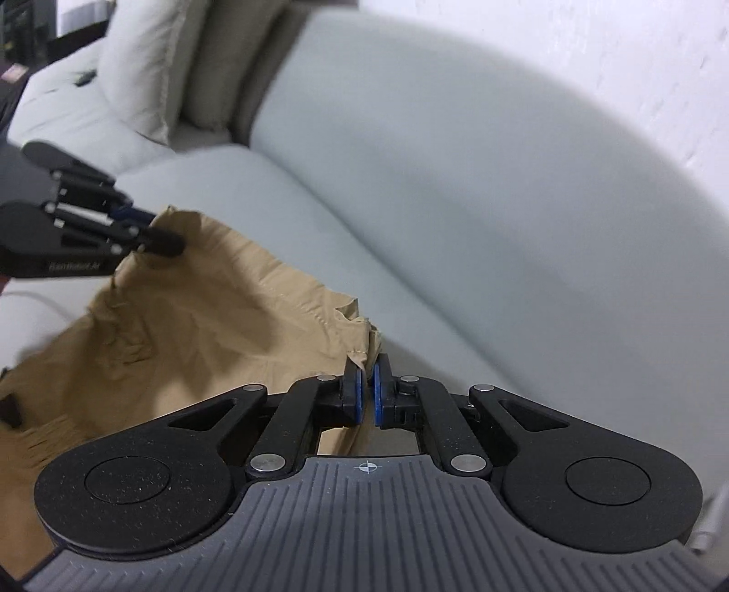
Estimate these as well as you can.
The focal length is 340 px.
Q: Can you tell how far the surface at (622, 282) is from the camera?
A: Roughly 9.9 in.
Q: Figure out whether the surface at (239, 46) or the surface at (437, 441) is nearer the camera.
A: The surface at (437, 441).
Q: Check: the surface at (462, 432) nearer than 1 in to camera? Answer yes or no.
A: No.
